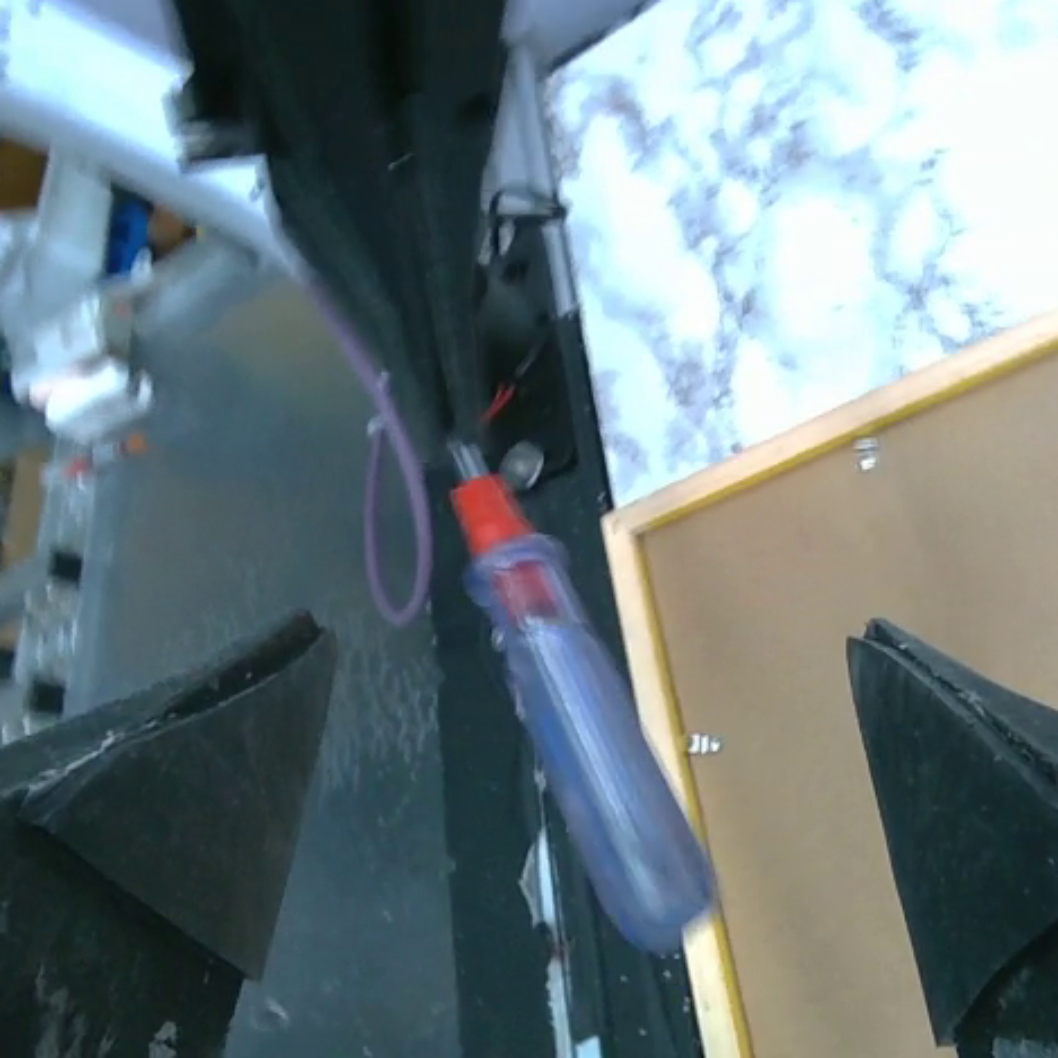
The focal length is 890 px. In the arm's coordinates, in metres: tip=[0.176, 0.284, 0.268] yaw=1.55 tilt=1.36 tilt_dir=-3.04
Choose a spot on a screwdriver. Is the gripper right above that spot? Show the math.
Screwdriver: pixel (644, 856)
Where the gripper would land: (941, 807)
Error right in the picture: about 0.003 m
Error up in the picture: about -0.034 m
Picture right, in the arm's axes = (cos(yaw), sin(yaw)) = (cos(1.55), sin(1.55)) = (0.021, 1.000)
Picture up, in the arm's axes = (-sin(yaw), cos(yaw)) = (-1.000, 0.021)
Move = error right * picture right + error up * picture up = 0.003 * (0.021, 1.000) + (-0.034) * (-1.000, 0.021) = (0.034, 0.002) m
New position = tip + move = (0.176, 0.284) + (0.034, 0.002) = (0.210, 0.286) m
Length of the move = sqrt(0.034^2 + 0.002^2) = 0.034 m
Lined up (within 0.02 m)? 0.034 >= 0.02, so no
